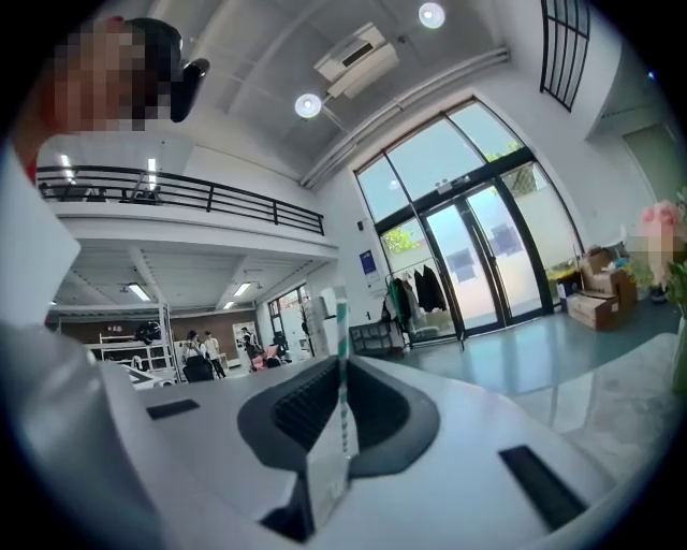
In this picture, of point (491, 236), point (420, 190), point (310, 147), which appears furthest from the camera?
point (310, 147)

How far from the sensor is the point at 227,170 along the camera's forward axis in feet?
8.513

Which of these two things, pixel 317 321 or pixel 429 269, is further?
pixel 317 321

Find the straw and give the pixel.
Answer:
(341, 321)

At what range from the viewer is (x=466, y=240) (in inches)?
94.66

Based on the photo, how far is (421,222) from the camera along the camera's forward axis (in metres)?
2.847

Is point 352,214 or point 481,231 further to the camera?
point 352,214

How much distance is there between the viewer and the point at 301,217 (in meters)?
3.639

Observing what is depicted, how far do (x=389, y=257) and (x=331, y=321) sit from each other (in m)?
1.826

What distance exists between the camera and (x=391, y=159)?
326.3cm

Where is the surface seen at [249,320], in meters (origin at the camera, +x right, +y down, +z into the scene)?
(-3.839, 1.817, 5.777)

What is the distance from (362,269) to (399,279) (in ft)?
2.928

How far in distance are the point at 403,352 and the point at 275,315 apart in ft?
14.992

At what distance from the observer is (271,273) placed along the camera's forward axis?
4.210 m

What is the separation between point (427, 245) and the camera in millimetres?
2810

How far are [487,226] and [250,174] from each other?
486.5 centimetres

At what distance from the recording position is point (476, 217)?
2.271 meters

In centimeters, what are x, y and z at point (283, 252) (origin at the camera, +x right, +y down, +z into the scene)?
(-113.5, -40.6, 284.1)
